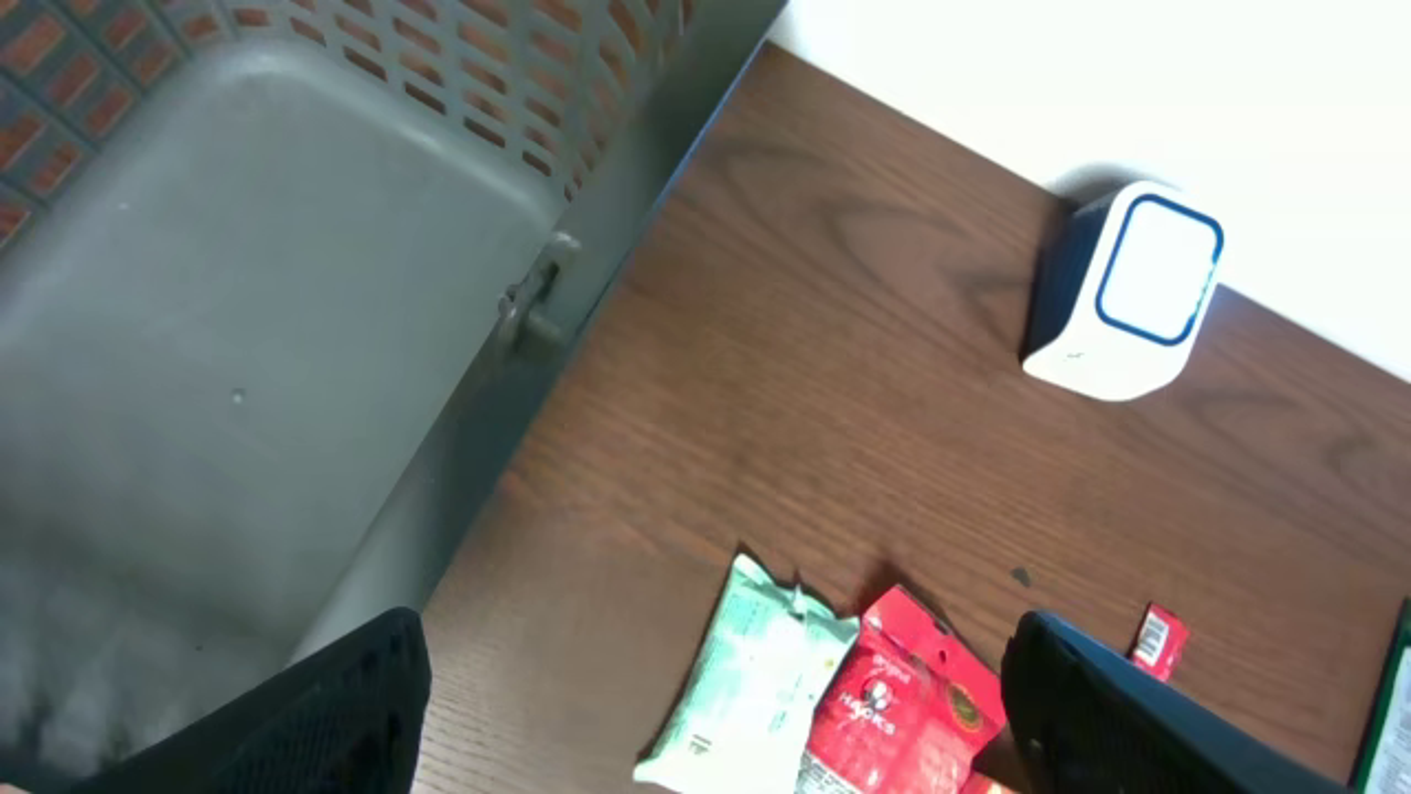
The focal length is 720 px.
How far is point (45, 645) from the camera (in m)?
0.322
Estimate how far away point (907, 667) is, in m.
0.409
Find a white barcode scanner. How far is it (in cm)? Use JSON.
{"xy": [1129, 267], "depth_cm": 44.4}
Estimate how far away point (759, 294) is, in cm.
46.3
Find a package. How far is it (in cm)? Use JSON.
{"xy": [728, 750], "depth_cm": 38.0}
